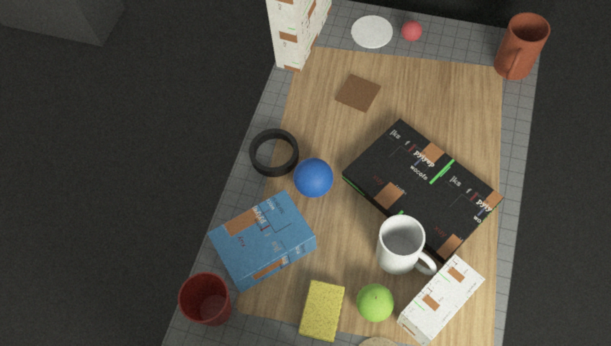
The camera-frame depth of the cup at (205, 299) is 0.905 m.
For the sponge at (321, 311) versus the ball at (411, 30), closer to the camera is the sponge.
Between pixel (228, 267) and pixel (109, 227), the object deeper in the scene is pixel (109, 227).
